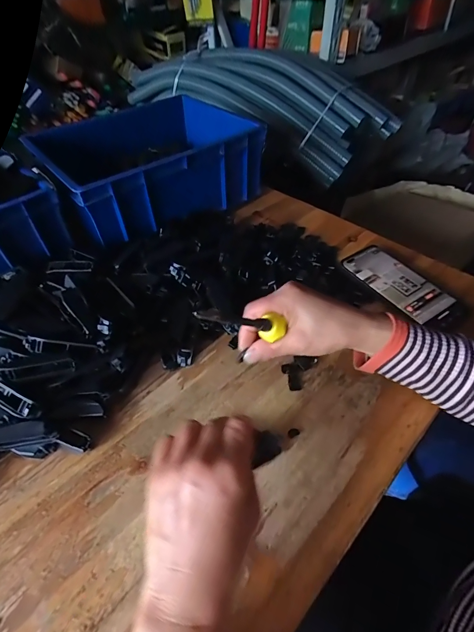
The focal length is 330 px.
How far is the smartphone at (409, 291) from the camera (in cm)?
45.0
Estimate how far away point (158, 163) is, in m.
0.533
